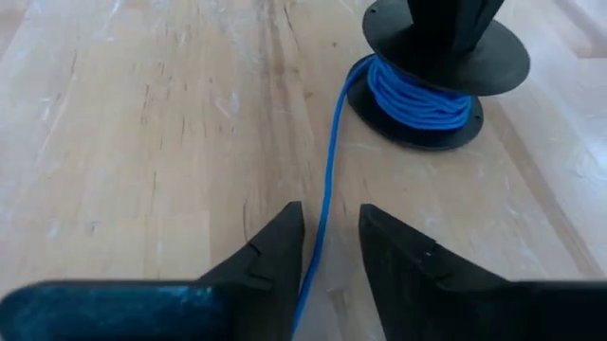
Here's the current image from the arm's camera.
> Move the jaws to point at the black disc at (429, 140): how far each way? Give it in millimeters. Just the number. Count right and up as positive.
+43, +22
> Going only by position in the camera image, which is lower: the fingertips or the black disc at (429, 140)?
the fingertips
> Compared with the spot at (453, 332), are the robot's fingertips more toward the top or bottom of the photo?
top
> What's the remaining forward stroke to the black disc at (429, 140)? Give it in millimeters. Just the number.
28
